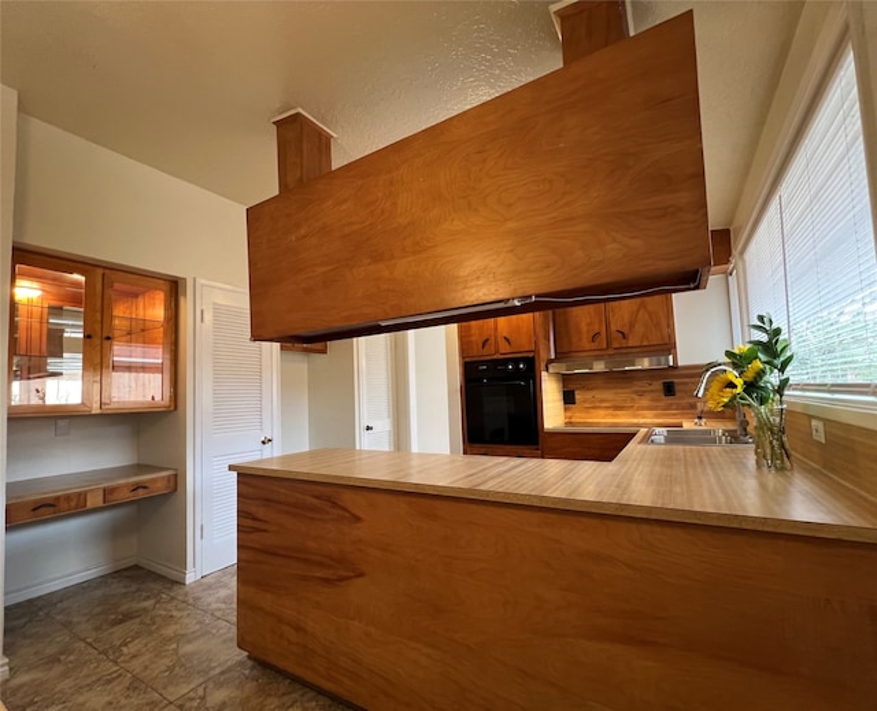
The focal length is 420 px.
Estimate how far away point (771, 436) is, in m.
1.411
